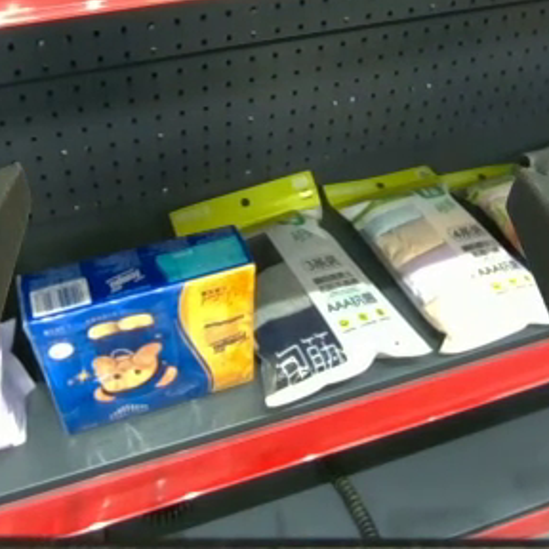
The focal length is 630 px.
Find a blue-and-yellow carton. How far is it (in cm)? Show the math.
Pixel: (142, 330)
Edges: (36, 358), (254, 300)
Size in the image = sqrt((254 - 36)^2 + (358 - 300)^2) = 226 px
Actual size ≈ 15.8 cm
Distance = focal length * actual size / size in the image = 630 * 15.8 / 226 = 44.0 cm
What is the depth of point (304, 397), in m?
0.510
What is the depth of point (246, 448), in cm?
51.2
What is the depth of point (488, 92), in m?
0.742
